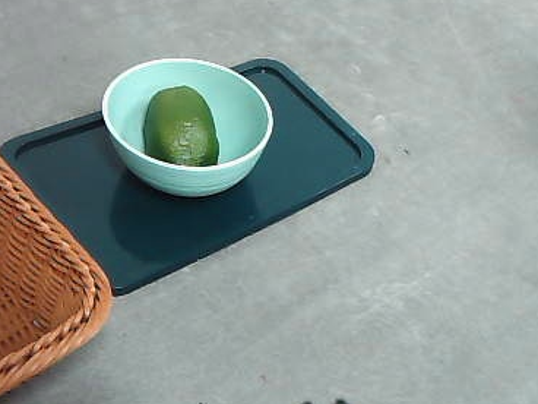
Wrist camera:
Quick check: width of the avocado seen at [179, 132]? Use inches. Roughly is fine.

Around 2 inches across.

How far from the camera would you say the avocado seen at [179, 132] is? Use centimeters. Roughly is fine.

Looks like 48 centimeters.

